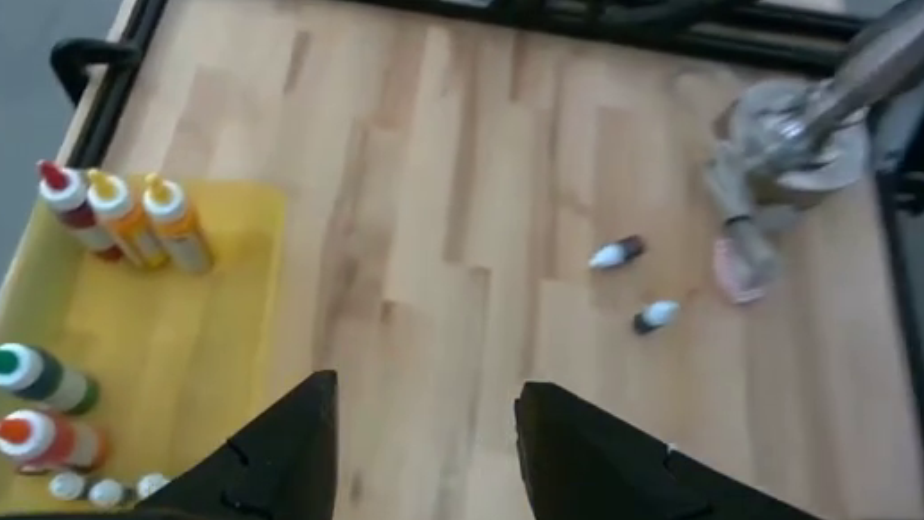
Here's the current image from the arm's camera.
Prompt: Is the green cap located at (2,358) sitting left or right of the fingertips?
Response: left

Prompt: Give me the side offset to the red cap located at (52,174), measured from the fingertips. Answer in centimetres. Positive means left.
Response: 23.9

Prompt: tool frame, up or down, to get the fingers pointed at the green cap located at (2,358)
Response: down

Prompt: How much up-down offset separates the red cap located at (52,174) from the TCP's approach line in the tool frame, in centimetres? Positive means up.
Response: 0.1

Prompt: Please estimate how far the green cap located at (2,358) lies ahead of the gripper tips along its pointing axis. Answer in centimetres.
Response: 22.1

